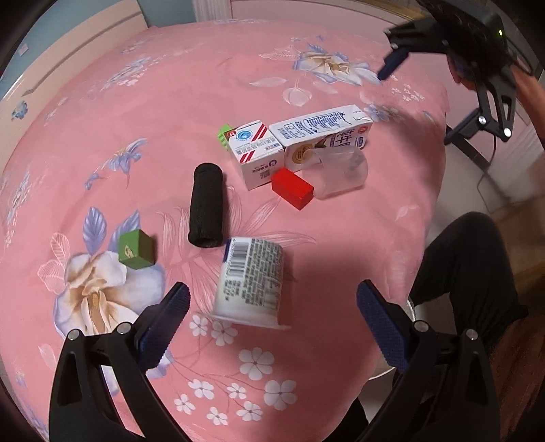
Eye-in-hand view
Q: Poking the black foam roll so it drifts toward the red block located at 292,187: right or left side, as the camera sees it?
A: left
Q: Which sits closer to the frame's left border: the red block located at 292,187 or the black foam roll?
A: the black foam roll
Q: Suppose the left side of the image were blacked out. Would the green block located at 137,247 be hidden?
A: yes
